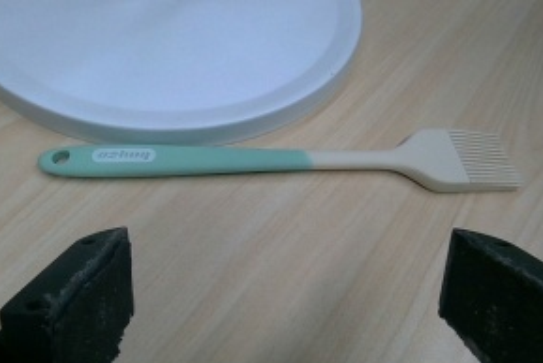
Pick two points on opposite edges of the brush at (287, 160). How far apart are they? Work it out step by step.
Actual size ≈ 20.3 cm
Edges: (38, 160), (510, 160)
Size in the image = 510 − 38 = 472 px
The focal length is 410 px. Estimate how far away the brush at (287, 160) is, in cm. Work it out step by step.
Distance = focal length × actual size ÷ size in the image = 410 × 20.3 ÷ 472 = 17.6 cm
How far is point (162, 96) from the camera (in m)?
0.18
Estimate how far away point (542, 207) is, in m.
0.18
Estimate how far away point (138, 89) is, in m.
0.18
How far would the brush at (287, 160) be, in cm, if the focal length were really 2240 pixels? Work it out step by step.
Distance = focal length × actual size ÷ size in the image = 2240 × 20.3 ÷ 472 = 96.3 cm
